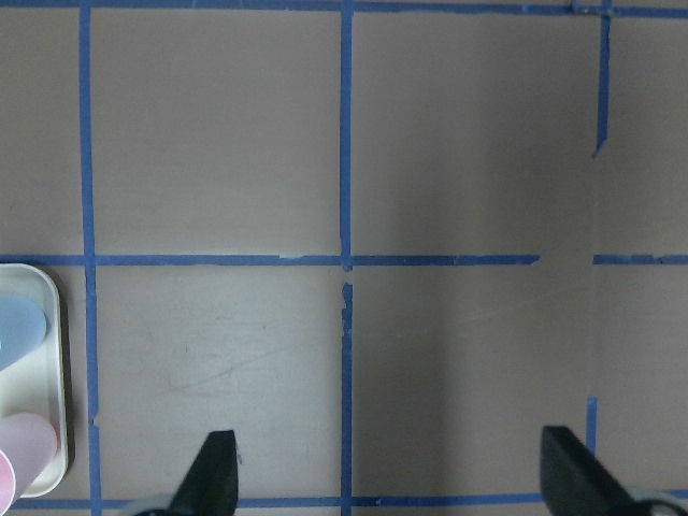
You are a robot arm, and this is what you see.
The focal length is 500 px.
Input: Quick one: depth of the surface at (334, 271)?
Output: 48 cm
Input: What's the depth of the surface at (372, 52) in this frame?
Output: 46 cm
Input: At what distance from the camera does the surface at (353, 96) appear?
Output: 47 cm
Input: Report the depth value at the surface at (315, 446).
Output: 49 cm
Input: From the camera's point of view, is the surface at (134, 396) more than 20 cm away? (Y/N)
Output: Y
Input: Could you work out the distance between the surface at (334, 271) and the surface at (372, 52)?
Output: 21 cm
